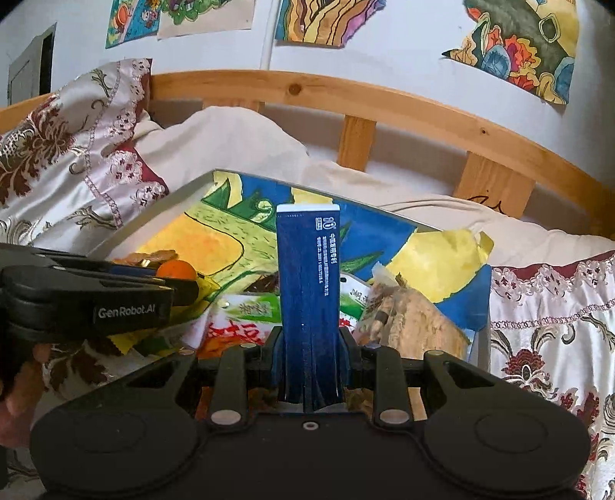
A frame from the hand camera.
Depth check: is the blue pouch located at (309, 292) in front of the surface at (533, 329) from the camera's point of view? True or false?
true
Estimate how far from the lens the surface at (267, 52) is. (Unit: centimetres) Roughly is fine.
41 centimetres.
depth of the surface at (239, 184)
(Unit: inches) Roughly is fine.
Close to 14 inches.
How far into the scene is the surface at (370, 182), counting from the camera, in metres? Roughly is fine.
The camera is 0.38 metres from the surface at (370, 182).
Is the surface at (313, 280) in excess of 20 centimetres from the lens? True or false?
false
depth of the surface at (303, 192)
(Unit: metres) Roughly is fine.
0.34 metres, roughly.
